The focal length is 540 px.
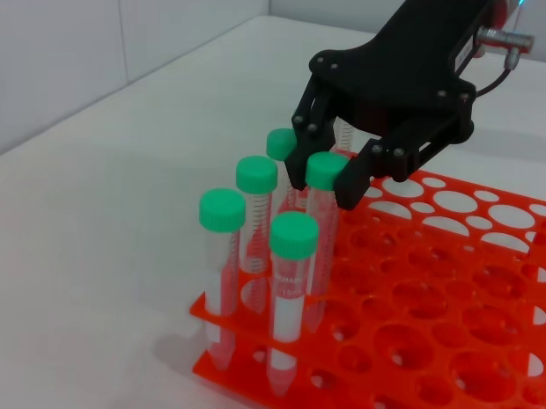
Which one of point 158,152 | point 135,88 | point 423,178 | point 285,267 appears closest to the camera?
point 285,267

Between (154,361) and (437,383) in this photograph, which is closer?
(437,383)

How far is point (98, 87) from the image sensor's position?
1.889ft

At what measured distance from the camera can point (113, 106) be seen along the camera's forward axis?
0.571 m

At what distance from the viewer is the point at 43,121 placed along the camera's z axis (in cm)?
51.8

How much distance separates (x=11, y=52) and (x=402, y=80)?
0.359m

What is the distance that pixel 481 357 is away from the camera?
0.253 m

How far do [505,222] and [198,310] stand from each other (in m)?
0.275

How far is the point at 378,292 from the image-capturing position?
286 millimetres

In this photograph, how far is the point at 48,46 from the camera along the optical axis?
498mm

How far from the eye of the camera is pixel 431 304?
28.7 cm

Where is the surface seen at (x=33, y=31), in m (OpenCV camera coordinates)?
(-0.211, -0.154, 0.478)

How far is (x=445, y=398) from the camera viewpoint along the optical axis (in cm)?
23.3

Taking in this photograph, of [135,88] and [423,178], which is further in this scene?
[135,88]

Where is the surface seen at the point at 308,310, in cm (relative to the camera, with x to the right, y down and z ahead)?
(1.8, 5.5, 27.7)

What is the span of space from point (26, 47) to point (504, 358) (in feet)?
1.466

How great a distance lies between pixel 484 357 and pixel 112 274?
232 mm

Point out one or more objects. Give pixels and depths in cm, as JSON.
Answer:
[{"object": "rack", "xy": [450, 287], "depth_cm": 29.5}, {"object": "tube", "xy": [313, 234], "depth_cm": 22.2}]
